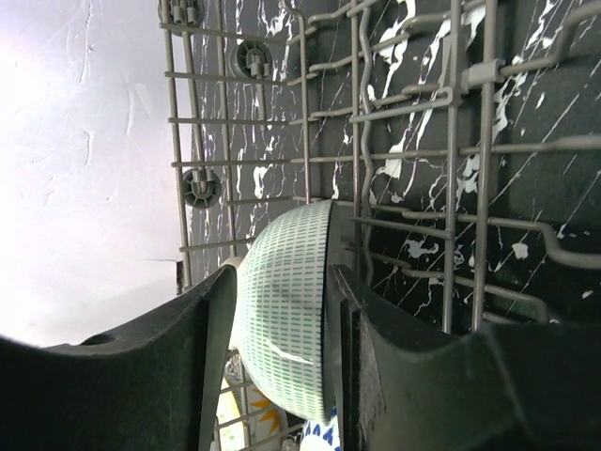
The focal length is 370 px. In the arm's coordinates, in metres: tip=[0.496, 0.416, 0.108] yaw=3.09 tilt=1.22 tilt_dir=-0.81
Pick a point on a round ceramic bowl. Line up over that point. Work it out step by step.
Round ceramic bowl: at (278, 321)
Going straight down, the gripper lands at: (301, 267)
Error right in the picture ≈ 0.001 m
Error up in the picture ≈ -0.021 m
Picture right, in the arm's axes = (cos(yaw), sin(yaw)) = (cos(3.09), sin(3.09)) = (-0.999, 0.052)
Picture up, in the arm's axes = (-sin(yaw), cos(yaw)) = (-0.052, -0.999)
Move = error right × picture right + error up × picture up = 0.001 × (-0.999, 0.052) + (-0.021) × (-0.052, -0.999) = (0.000, 0.021) m
New position = tip + move = (0.496, 0.416) + (0.000, 0.021) = (0.496, 0.437) m
Length of the move = √(0.000² + 0.021²) = 0.021 m
Lined up already (within 0.02 m)? 0.021 ≥ 0.02, so no
